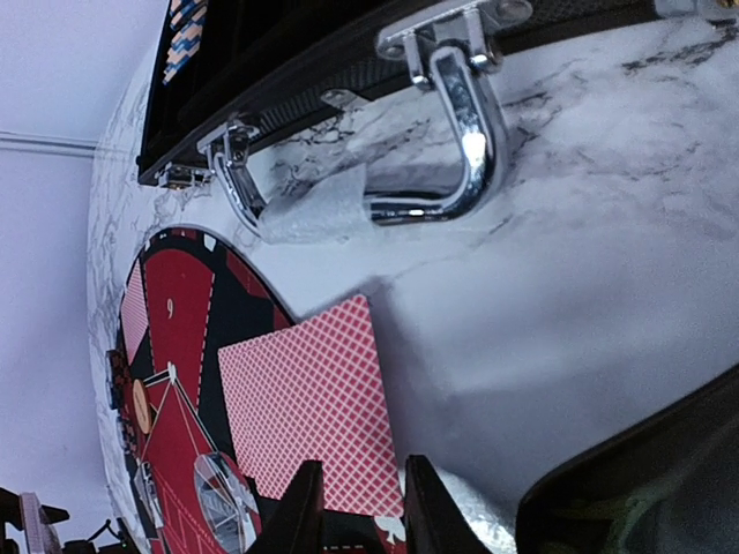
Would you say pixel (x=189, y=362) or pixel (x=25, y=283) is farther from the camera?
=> Pixel (x=25, y=283)
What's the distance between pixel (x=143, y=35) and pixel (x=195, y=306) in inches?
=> Roughly 15.0 inches
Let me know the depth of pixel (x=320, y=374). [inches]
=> Roughly 5.0 inches
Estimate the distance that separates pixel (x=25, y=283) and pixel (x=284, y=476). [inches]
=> Roughly 29.7 inches
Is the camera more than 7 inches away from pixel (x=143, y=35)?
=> Yes
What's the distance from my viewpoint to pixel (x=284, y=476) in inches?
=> Roughly 5.7 inches
